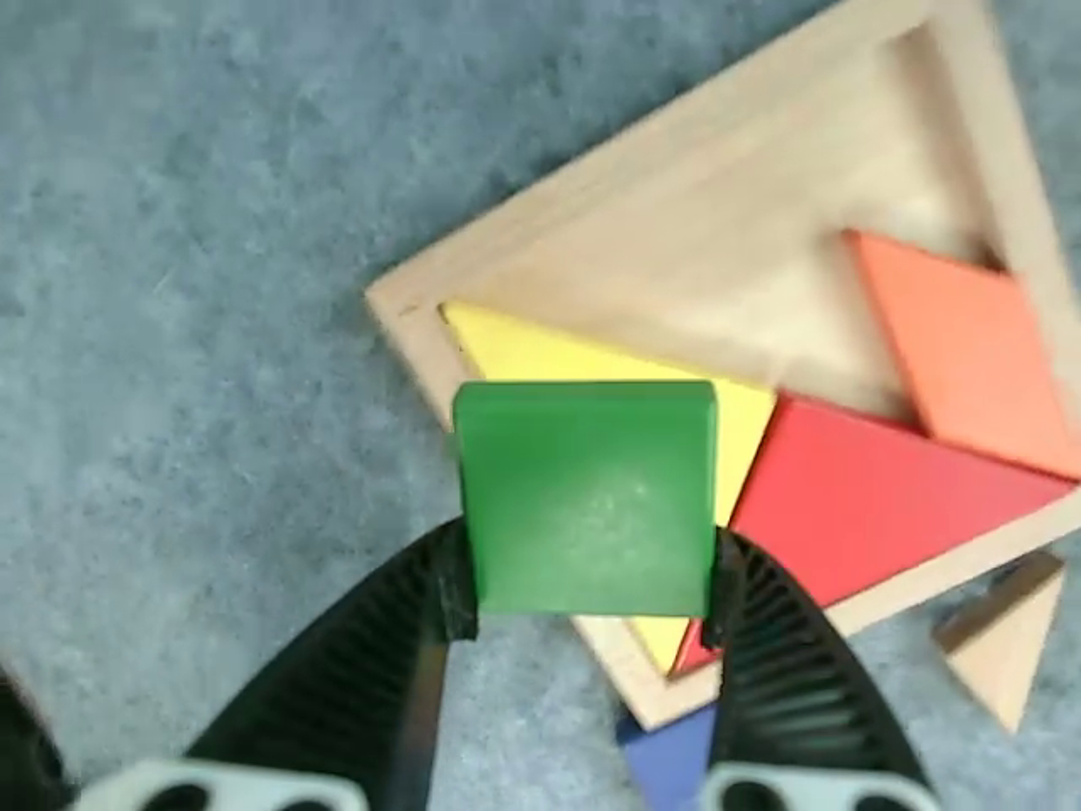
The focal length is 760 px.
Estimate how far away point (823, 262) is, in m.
0.152
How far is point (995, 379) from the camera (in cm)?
15.3
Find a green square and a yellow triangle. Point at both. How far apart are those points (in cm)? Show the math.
Green square: pixel (586, 494), depth ≈ 10.6 cm
Yellow triangle: pixel (526, 355), depth ≈ 14.9 cm
Gap in the image plane ≈ 2.5 cm
Depth gap = 14.9 - 10.6 = 4.3 cm
Distance = sqrt(gap in the image plane^2 + depth gap^2) = sqrt(2.5^2 + 4.3^2) = 5.0 cm
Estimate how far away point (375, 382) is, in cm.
16.0
